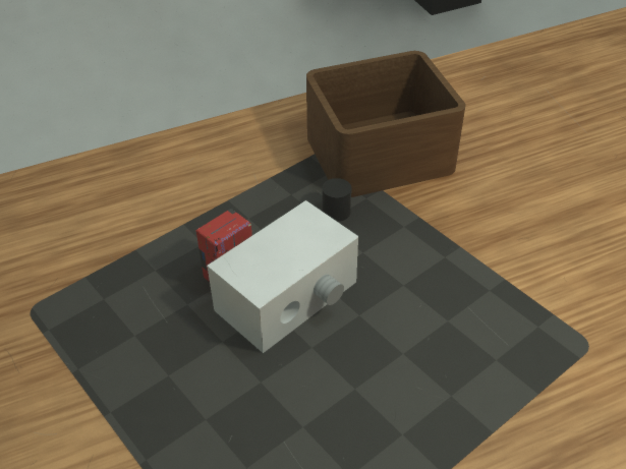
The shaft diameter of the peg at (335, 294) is 20 mm.
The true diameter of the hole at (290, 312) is 22 mm.
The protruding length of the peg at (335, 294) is 16 mm.
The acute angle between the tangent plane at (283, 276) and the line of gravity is 90 degrees.
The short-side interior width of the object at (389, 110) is 101 mm.
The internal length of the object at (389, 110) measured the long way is 118 mm.
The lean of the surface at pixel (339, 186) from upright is 90 degrees.
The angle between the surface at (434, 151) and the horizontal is 90 degrees.
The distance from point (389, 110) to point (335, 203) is 175 mm.
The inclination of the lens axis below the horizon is 45 degrees.
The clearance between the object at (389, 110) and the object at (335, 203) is 8 mm.
